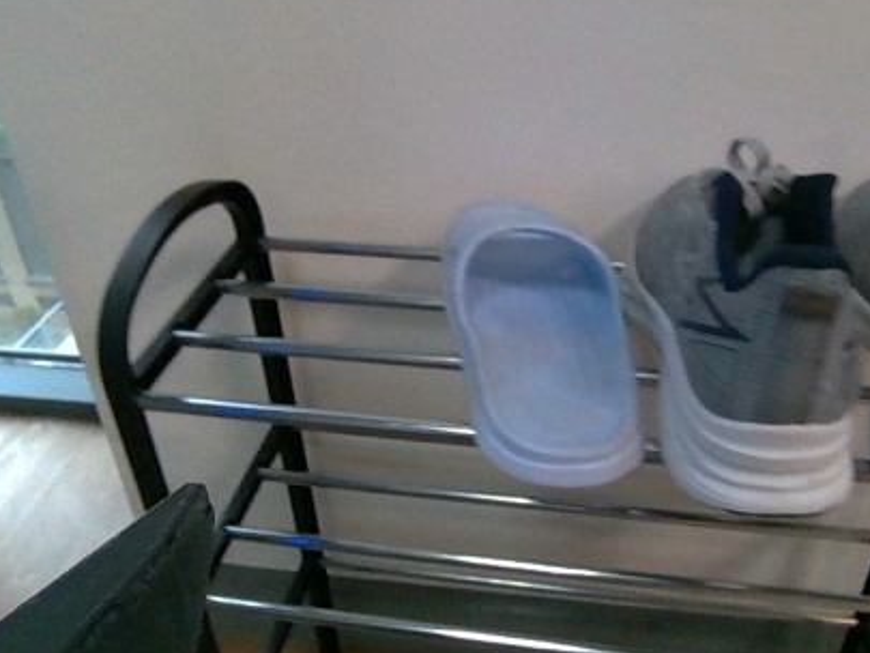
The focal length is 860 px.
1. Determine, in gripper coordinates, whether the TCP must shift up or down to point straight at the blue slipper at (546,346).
Down.
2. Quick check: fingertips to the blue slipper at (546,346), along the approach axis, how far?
Approx. 0.298m.
